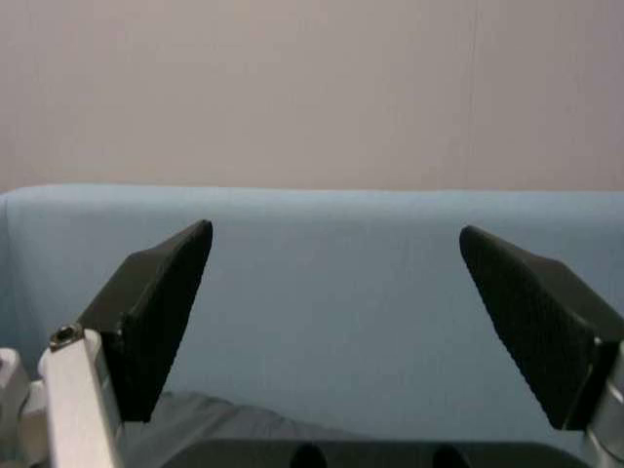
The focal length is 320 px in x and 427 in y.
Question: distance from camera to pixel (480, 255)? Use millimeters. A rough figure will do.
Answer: Roughly 113 millimetres

